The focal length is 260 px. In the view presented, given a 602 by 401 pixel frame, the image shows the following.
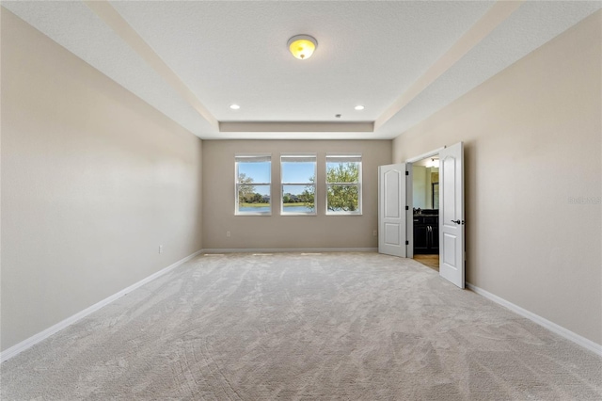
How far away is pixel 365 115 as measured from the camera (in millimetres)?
5059

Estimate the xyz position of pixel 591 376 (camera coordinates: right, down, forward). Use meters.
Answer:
(1.99, 1.21, 1.75)

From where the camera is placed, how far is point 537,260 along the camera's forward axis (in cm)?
256

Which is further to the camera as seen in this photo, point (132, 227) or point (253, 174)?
point (253, 174)

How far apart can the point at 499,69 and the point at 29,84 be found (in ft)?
15.3

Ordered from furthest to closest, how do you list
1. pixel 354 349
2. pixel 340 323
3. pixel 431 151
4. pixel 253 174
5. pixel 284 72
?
pixel 253 174 → pixel 431 151 → pixel 284 72 → pixel 340 323 → pixel 354 349

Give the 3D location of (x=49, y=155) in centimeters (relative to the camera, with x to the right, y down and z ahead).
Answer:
(-230, -41, 234)

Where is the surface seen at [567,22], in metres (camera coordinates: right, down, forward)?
(2.26, -1.51, 2.17)

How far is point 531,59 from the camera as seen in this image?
8.55ft

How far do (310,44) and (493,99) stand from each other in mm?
2329

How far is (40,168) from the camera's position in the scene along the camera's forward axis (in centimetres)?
226

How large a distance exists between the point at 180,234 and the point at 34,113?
312 centimetres

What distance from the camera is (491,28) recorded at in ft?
7.42

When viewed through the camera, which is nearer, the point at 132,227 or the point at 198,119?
the point at 132,227

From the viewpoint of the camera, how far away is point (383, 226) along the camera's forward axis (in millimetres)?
5922

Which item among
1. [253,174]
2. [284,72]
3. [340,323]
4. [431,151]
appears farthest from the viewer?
[253,174]

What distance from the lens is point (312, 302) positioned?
3.07 meters

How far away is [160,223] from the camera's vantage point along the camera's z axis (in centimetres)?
425

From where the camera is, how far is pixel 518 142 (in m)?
2.78

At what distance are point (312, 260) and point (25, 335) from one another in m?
4.01

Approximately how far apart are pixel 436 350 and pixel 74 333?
3.20 metres

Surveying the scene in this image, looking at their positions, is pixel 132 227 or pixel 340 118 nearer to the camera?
pixel 132 227

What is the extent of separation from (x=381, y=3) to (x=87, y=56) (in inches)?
114
